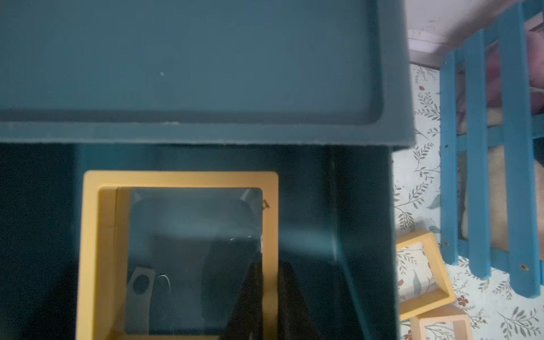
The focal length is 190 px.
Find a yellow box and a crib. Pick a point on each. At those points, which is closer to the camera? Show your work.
Yellow box: at (108, 187), depth: about 8.9 cm
Crib: at (478, 249), depth: about 23.3 cm
Comparison: 8.9 < 23.3
Closer to the camera: yellow box
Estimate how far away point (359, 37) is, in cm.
7.2
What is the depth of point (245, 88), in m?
0.07
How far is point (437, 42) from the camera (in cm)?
31.5
